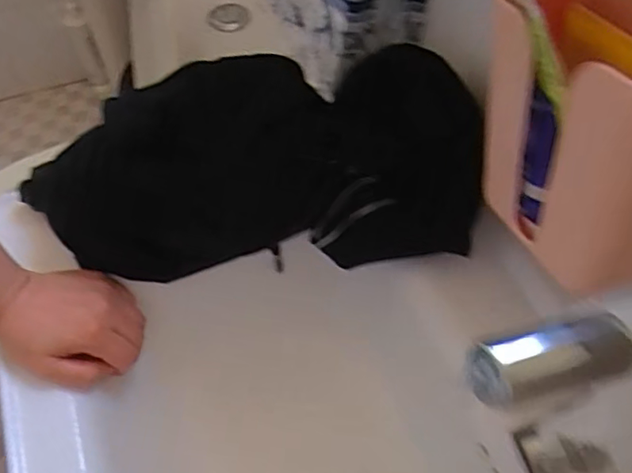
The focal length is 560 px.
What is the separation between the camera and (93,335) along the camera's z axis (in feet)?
1.460

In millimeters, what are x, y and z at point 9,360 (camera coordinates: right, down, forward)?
(-244, 99, 443)

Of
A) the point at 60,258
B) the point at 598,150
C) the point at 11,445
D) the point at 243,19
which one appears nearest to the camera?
the point at 598,150

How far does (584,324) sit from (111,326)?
36.6cm

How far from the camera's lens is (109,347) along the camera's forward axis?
0.452 metres

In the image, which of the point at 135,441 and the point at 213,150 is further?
the point at 135,441

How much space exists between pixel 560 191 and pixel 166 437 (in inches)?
17.20

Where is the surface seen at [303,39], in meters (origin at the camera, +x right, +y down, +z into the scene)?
(-0.015, -0.233, 0.662)

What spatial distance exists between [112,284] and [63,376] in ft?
0.286

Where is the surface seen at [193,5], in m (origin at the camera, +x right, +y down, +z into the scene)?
(-0.203, -0.385, 0.932)

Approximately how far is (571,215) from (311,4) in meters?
0.399

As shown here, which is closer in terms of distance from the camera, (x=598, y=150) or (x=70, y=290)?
(x=598, y=150)

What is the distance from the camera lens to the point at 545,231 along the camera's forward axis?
38.1cm

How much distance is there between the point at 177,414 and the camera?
567 mm

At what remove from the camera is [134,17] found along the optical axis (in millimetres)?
1057

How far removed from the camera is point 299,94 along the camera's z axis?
48.1 cm

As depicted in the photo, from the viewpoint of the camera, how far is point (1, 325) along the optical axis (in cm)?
43.5

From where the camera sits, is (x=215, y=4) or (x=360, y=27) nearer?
(x=360, y=27)

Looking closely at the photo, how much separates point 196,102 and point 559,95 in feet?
0.950

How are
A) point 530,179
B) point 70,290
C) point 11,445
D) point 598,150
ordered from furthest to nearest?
point 70,290 > point 11,445 > point 530,179 > point 598,150

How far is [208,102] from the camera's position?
47.1cm

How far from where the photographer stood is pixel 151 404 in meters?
0.565

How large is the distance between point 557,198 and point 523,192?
0.028m
